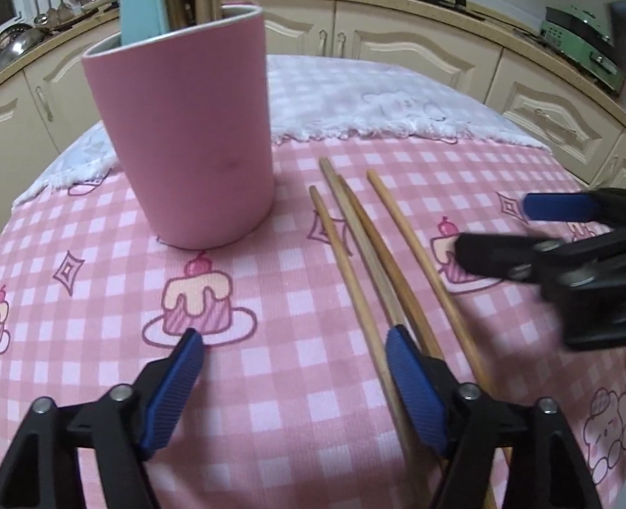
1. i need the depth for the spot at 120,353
11.4 cm
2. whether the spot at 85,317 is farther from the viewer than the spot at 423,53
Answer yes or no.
no
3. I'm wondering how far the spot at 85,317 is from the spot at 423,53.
77.1 cm
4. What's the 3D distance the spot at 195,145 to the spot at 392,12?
68.8 cm
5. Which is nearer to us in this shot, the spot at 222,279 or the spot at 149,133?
the spot at 149,133
